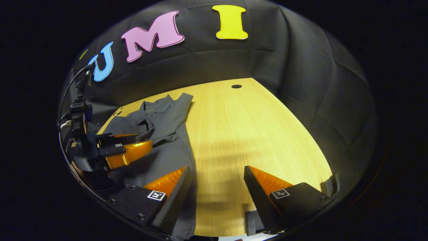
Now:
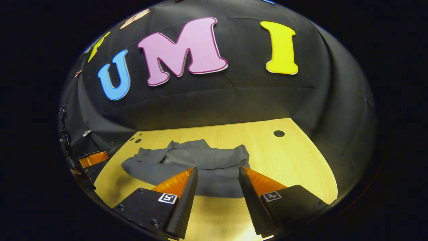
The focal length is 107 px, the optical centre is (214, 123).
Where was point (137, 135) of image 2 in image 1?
[118, 110]
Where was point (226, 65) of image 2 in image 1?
[183, 38]
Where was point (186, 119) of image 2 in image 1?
[157, 85]
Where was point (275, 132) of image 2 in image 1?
[232, 86]
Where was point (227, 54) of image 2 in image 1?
[184, 31]
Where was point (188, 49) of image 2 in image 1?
[156, 33]
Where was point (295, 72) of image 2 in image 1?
[245, 37]
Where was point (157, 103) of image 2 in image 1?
[134, 75]
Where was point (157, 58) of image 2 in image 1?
[134, 42]
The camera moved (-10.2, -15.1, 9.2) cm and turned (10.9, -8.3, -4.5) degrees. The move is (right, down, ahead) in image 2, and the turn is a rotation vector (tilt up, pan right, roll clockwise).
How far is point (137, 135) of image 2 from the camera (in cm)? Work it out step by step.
Match in image 1: (118, 110)
Lens distortion: too large to triangulate
Estimated depth ≈ 65.3 cm
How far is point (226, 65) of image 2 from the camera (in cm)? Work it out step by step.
Match in image 1: (183, 38)
Lens distortion: too large to triangulate
Estimated depth ≈ 34.7 cm
